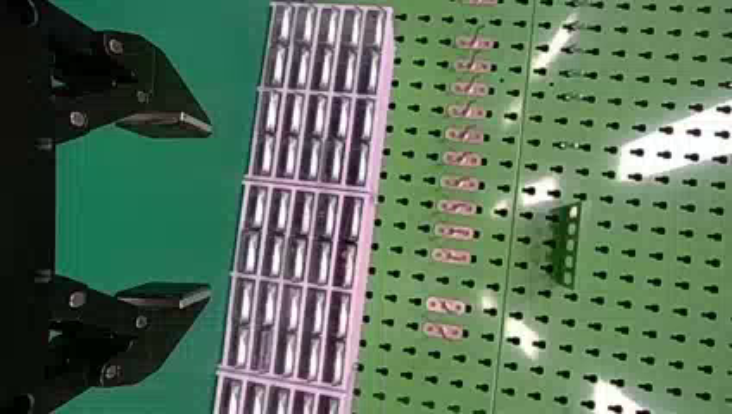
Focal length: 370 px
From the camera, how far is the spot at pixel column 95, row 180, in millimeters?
I'd say 347 millimeters.
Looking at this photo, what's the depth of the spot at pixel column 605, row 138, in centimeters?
73.3 centimeters from the camera.
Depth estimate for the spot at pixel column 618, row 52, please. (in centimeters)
Looks like 74.8 centimeters.
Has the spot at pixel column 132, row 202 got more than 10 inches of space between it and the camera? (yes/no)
yes
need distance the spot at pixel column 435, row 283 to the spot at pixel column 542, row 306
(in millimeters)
Straight line: 210 millimeters.
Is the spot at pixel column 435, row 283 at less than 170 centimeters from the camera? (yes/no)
yes
